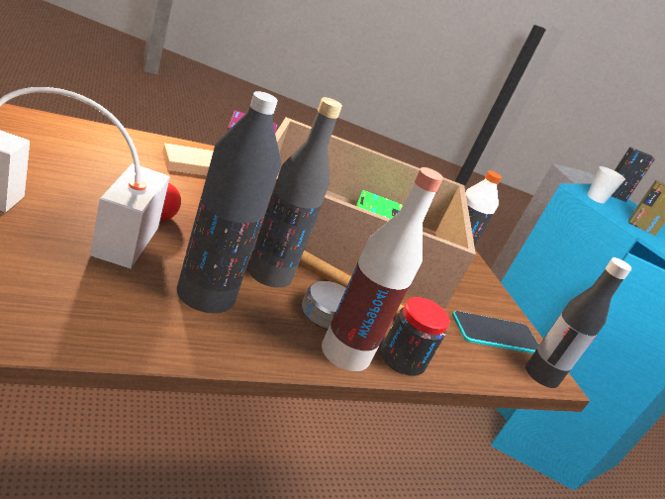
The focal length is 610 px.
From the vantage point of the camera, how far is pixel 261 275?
3.147 feet

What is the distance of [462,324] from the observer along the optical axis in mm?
1056

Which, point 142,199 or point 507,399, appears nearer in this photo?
point 142,199

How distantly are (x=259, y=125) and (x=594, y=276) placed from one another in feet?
5.42

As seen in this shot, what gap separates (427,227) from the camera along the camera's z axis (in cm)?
134.0

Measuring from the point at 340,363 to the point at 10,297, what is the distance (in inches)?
17.30

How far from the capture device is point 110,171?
3.570 ft

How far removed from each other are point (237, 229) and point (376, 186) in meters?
0.57

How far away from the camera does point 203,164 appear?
46.74 inches

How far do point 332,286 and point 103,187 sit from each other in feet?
1.41

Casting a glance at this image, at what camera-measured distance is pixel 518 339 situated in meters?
1.08

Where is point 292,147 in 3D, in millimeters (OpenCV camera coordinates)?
(-85, -216, 1289)

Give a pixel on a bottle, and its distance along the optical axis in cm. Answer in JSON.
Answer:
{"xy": [231, 209], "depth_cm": 77.6}

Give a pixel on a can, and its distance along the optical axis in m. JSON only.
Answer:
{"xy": [322, 302], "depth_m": 0.918}

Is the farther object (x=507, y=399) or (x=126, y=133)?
(x=507, y=399)

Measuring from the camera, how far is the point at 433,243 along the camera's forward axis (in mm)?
1035

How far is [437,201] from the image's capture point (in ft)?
4.29

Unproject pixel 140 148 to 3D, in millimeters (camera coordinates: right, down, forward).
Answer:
(-380, -200, 1201)
